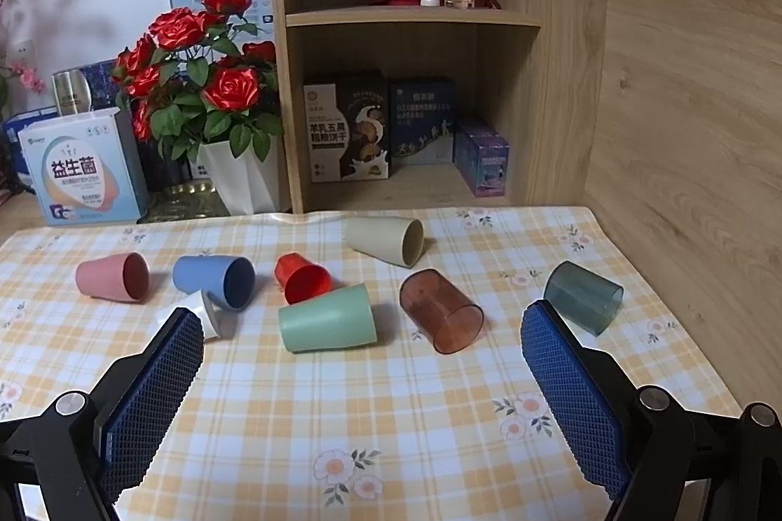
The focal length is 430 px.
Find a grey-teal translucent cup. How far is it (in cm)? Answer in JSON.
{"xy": [584, 297], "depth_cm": 47.2}
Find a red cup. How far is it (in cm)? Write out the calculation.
Pixel: (300, 278)
Edge pixels: (280, 284), (320, 266)
Size in the image = √((320 - 280)² + (284 - 266)²) = 44 px
Real size ≈ 5.7 cm
Distance from the camera = focal length × real size / size in the image = 430 × 5.7 / 44 = 55.7 cm
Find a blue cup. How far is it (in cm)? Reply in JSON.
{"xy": [226, 278], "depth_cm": 54.5}
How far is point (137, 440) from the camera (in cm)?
7.3
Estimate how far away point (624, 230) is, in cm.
62.0
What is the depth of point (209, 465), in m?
0.34
